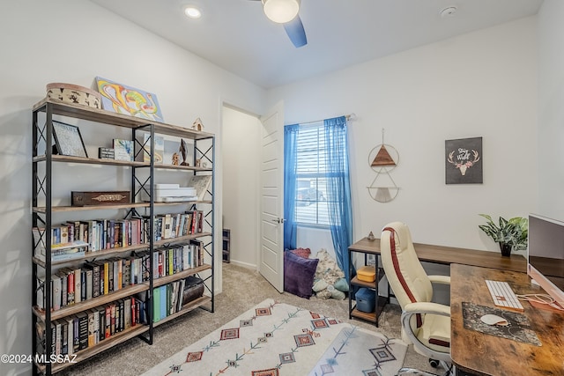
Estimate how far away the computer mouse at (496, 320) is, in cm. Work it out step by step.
Endpoints: (480, 320), (507, 320)
Actual size ≈ 11.9 cm
Size in pixels = 507 - 480 = 27 px
Focal length ≈ 260 px
Depth = focal length · actual size / size in pixels = 260 · 11.9 / 27 = 114.6 cm
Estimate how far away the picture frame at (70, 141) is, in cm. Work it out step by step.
Endpoints: (52, 120), (86, 157)
Actual size ≈ 35.6 cm
Size in pixels = √((86 - 52)² + (157 - 120)²) = 50 px
Depth = focal length · actual size / size in pixels = 260 · 35.6 / 50 = 185.1 cm
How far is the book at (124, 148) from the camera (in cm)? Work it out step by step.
Endpoints: (123, 139), (123, 160)
Actual size ≈ 17.5 cm
Size in pixels = 160 - 139 = 21 px
Depth = focal length · actual size / size in pixels = 260 · 17.5 / 21 = 216.7 cm
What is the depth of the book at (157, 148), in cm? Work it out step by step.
Endpoints: (155, 134), (155, 162)
Actual size ≈ 26.3 cm
Size in pixels = 162 - 134 = 28 px
Depth = focal length · actual size / size in pixels = 260 · 26.3 / 28 = 244.2 cm
